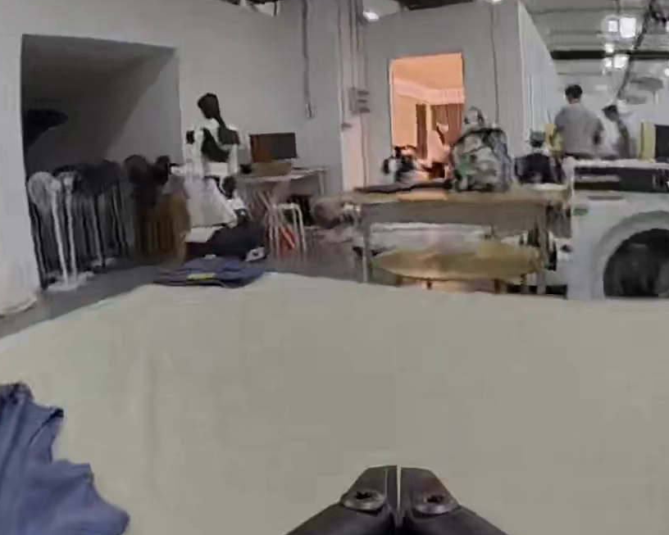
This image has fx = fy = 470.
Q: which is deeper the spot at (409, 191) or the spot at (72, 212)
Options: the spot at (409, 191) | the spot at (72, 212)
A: the spot at (72, 212)
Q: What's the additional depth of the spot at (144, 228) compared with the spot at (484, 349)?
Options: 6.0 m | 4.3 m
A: 4.3 m
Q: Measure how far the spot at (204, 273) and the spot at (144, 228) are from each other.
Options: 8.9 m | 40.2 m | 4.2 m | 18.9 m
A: 4.2 m
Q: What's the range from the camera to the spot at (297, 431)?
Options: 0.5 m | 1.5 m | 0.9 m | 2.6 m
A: 0.5 m
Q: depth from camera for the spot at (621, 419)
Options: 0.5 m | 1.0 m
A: 0.5 m
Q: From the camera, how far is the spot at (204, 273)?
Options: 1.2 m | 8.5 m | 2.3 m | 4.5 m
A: 1.2 m
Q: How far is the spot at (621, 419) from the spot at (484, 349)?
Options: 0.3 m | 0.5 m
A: 0.3 m
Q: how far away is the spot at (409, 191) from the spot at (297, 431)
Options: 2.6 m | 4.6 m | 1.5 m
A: 1.5 m
